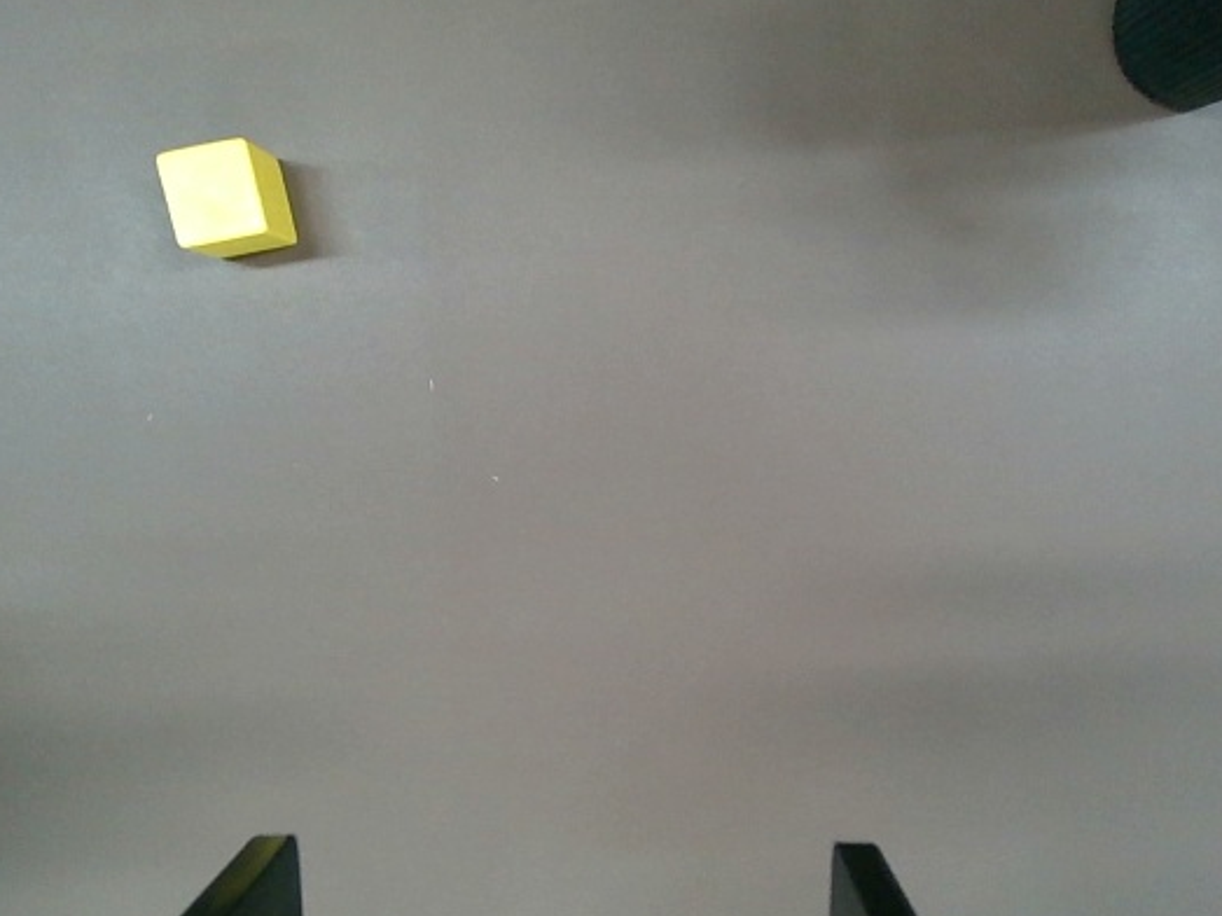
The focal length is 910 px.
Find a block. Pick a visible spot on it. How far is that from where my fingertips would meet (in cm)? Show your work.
Where the fingertips would meet: at (574, 865), depth ≈ 16.4 cm
Block: at (225, 188), depth ≈ 47.2 cm
Ahead = object depth - fingertip depth = 47.2 - 16.4 = 30.8 cm
Right of the fingertips ≈ -20.4 cm
Down from the fingertips ≈ -24.3 cm
Total distance = sqrt(ahead^2 + right^2 + down^2) = sqrt(30.8^2 + (-20.4)^2 + (-24.3)^2) = 44.2 cm
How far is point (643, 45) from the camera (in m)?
0.509
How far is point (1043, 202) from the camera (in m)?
0.528
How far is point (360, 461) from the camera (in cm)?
55.4
